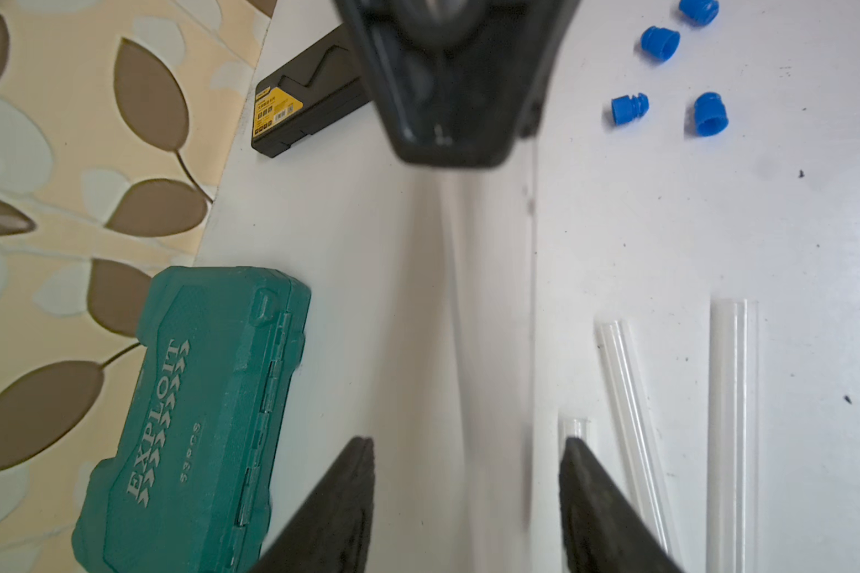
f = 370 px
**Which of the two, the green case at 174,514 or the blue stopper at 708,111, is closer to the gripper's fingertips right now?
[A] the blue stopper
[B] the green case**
[A] the blue stopper

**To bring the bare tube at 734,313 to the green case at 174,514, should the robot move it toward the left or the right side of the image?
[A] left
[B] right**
[A] left

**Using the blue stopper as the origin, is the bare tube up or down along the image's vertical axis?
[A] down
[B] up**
[A] down

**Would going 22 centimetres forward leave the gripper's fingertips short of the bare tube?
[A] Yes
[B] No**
[B] No

